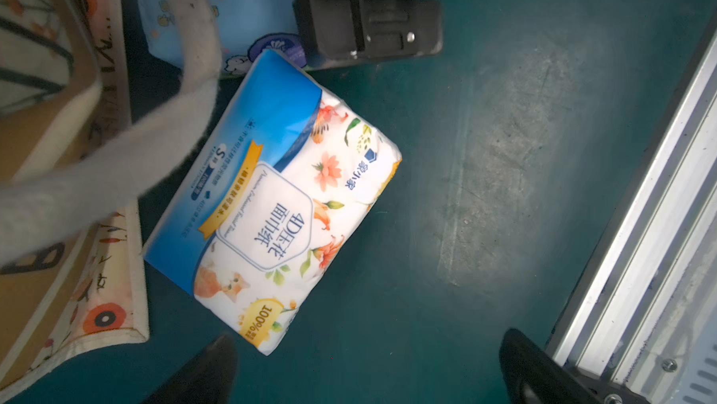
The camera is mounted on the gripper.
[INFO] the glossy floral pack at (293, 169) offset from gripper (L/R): 3 cm left
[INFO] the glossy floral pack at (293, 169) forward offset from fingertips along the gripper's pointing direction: 5 cm
